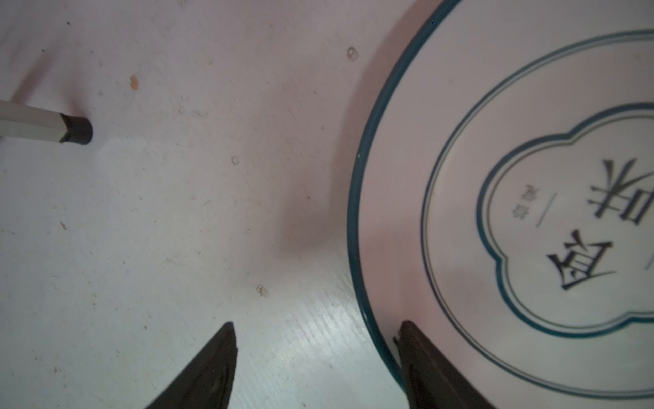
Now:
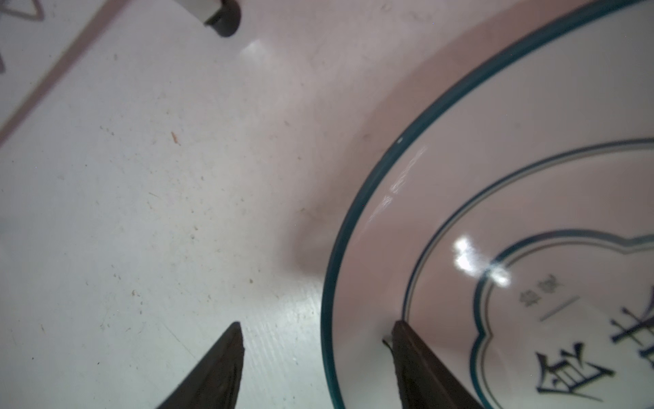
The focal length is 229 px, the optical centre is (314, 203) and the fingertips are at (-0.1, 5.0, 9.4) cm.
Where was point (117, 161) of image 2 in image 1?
[21, 256]
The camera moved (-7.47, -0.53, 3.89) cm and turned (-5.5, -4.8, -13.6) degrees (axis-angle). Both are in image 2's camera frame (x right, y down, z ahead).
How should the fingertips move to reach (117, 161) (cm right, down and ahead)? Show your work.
Same point in image 1: (21, 256)
Lens distortion: small
Corrected for the turn = (21, 256) rotated by (5.5, 4.8, 13.6) degrees = (66, 169)
Disparity in x = 66 - 117 = -51 px
Pixels from centre = 66 - 314 = -248 px
Depth = (focal length * move right - pixels from centre * move ahead) / disparity = (229 * (-7.47) - (-248) * 3.89) / (-51) = (-1710.63 - (-964.72)) / (-51) = -745.91 / (-51) = 14.6 cm
Right of the camera: about -12.5 cm
Down from the camera: about -2.5 cm
From the fingertips = (right, down, depth) - fingertips = (-12.5, -2.5, 14.6) - (-0.1, 5.0, 9.4) = (-12.4, -7.5, 5.2) cm
If I closed now, would that point be between the fingertips? no
